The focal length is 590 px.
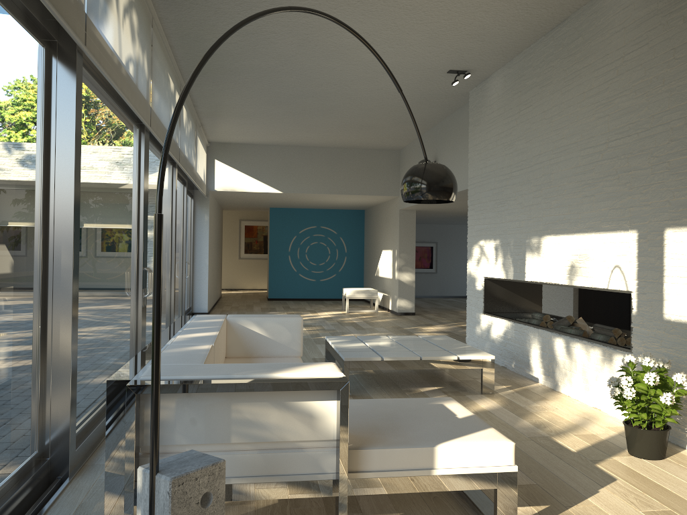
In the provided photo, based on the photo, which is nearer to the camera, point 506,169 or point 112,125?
point 112,125

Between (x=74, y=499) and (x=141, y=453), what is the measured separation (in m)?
0.76

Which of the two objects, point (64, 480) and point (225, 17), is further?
point (225, 17)

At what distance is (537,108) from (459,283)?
10839mm

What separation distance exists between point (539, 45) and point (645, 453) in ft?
11.8

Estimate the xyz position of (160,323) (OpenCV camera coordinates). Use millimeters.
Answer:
(-516, 207, 1674)

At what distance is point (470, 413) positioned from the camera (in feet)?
9.05

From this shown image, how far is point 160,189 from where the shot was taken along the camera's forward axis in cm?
168

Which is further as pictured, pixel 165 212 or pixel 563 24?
pixel 165 212

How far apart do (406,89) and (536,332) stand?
10.7 ft

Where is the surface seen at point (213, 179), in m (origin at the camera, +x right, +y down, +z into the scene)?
(-2.30, -1.24, 10.48)

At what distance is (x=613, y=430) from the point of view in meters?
3.79

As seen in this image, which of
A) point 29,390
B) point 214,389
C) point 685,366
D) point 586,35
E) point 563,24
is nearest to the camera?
point 214,389

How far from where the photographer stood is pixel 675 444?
352cm

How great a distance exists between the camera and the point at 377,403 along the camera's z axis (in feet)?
9.58

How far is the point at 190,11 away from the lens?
480 cm

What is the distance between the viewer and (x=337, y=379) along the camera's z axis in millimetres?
2164

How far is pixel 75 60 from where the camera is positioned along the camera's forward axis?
287 centimetres

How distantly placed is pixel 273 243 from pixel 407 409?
1143 centimetres

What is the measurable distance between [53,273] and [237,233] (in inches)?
589

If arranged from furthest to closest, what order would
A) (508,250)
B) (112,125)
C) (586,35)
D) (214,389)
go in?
1. (508,250)
2. (586,35)
3. (112,125)
4. (214,389)

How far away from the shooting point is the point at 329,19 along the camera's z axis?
230 centimetres

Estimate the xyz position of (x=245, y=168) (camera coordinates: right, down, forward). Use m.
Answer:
(-1.74, -1.44, 10.56)
